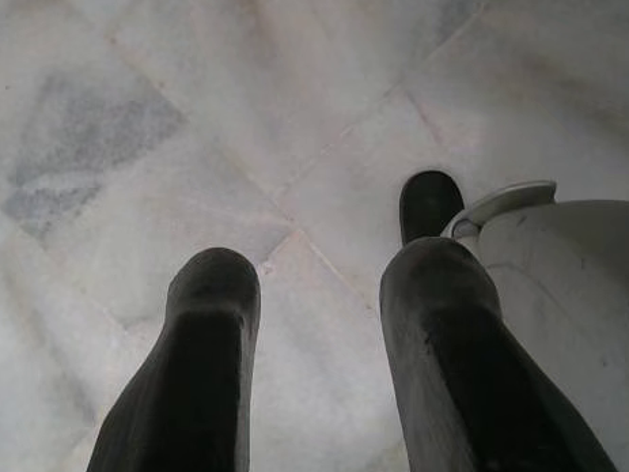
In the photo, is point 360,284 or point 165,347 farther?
point 360,284

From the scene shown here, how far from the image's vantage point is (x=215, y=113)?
603 millimetres

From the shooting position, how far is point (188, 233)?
620mm

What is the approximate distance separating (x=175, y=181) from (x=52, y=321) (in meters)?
0.23

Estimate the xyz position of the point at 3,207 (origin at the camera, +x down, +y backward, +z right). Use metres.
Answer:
(-0.034, -0.640, -0.372)

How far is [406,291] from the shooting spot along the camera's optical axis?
0.09 meters

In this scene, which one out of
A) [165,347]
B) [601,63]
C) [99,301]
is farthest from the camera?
[99,301]

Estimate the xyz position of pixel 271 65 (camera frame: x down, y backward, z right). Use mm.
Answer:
(-180, -593, -47)

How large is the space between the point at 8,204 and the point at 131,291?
182 mm

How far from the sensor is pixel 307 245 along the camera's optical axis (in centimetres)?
60.9

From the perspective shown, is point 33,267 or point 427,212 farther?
point 33,267

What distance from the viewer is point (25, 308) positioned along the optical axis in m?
0.65

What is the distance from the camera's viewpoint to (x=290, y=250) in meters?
0.61

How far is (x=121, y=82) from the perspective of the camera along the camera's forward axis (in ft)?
2.00

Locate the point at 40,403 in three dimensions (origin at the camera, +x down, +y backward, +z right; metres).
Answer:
(0.208, -0.663, -0.342)

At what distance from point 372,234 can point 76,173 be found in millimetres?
345

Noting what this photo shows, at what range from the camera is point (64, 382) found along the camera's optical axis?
2.154ft

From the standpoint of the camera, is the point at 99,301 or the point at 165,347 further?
the point at 99,301

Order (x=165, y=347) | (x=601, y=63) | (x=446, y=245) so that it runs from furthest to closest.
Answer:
(x=601, y=63) > (x=446, y=245) > (x=165, y=347)

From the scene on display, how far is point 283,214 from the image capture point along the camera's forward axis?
608 mm

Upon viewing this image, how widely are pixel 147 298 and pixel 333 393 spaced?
24.1 centimetres

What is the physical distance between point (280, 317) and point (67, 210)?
0.28 meters

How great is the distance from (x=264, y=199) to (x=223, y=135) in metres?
0.08
